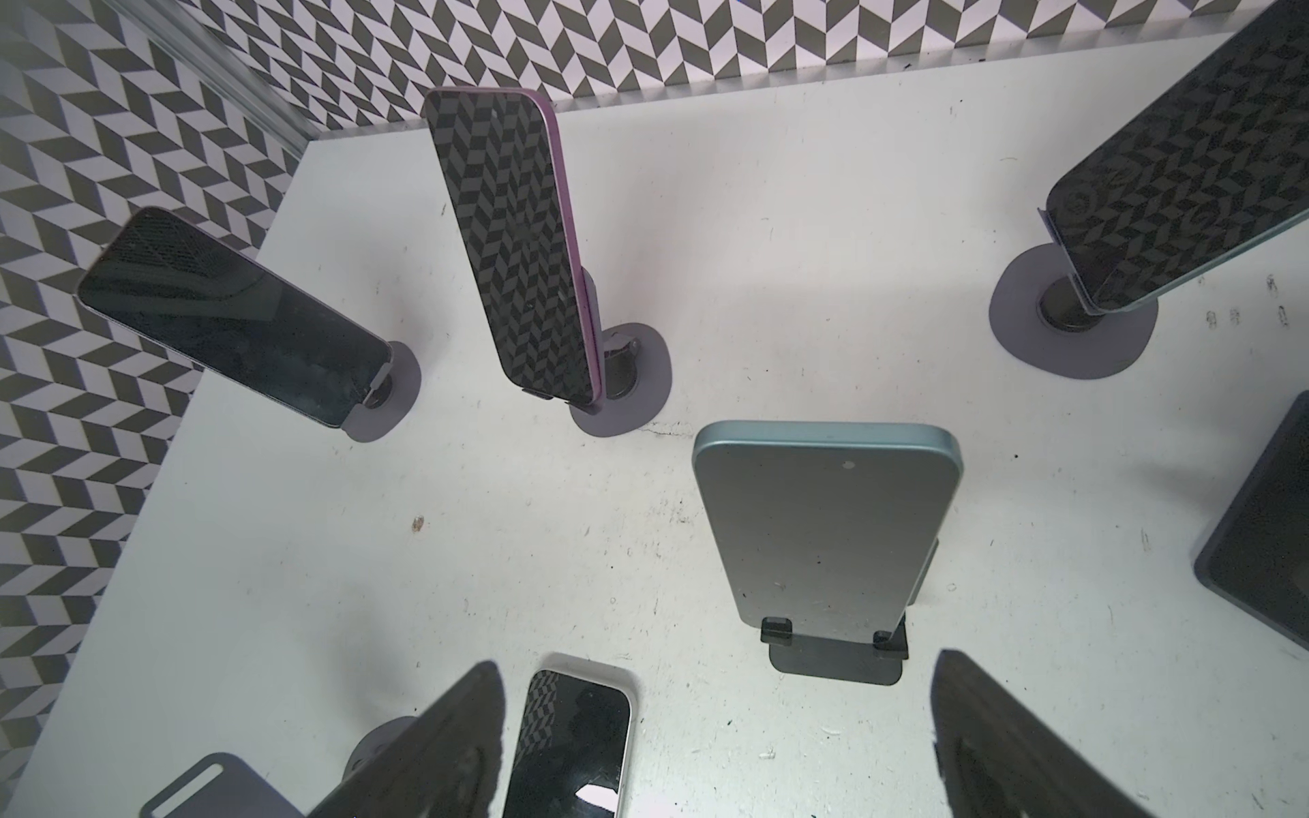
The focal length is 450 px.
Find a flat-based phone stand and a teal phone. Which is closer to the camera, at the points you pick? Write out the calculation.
Flat-based phone stand: pixel (425, 765), depth ≈ 6.8 cm
Teal phone: pixel (825, 498), depth ≈ 13.3 cm
Comparison: 6.8 < 13.3
Closer: flat-based phone stand
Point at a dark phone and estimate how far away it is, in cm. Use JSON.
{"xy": [170, 282], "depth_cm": 27.6}
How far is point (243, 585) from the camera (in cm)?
36.9
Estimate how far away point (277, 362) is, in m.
0.310
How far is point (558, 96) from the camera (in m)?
0.448
